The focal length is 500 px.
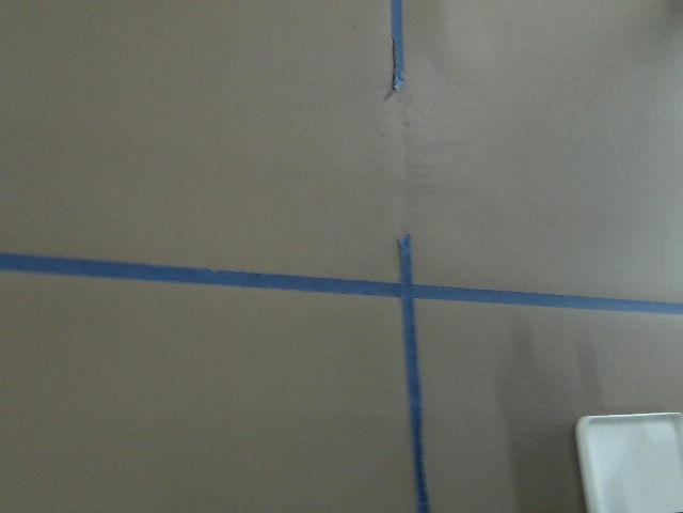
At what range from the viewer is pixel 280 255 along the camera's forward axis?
326 mm

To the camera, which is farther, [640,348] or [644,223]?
[644,223]

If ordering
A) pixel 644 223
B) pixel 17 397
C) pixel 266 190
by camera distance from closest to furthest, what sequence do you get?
pixel 17 397, pixel 266 190, pixel 644 223

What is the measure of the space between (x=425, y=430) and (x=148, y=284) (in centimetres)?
20.0

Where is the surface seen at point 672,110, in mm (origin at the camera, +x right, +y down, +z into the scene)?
(332, -149, 496)

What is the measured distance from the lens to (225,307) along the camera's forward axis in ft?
1.007

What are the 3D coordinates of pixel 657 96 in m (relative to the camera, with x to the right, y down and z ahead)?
(0.315, -0.162, 0.493)

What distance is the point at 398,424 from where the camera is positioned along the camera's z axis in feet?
1.069

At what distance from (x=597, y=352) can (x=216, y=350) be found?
11.56 inches

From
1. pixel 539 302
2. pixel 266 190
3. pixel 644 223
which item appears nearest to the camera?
pixel 266 190

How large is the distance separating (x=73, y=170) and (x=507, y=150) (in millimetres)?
321

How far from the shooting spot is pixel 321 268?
334 millimetres

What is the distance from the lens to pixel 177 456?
0.279 meters

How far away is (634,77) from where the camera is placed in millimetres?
487

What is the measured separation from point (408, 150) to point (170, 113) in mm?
172

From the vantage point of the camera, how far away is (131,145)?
31.0cm

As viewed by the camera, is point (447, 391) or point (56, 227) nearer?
point (56, 227)

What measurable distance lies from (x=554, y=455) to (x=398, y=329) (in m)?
0.148

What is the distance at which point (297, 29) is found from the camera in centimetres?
37.0

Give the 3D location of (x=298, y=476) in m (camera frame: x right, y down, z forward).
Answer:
(-0.026, 0.130, 0.298)

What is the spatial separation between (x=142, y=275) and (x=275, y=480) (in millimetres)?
145

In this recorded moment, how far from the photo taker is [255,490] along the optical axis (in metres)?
0.288

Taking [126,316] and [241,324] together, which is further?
[241,324]
